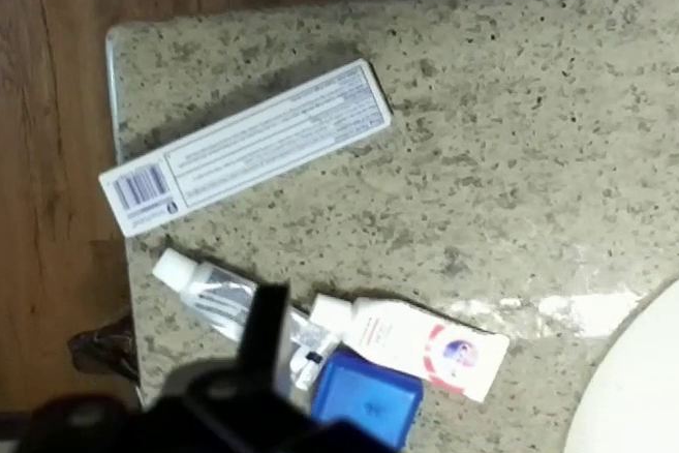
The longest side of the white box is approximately 14.4 cm.
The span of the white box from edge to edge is 3.4 cm.
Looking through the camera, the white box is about 35.4 cm away.
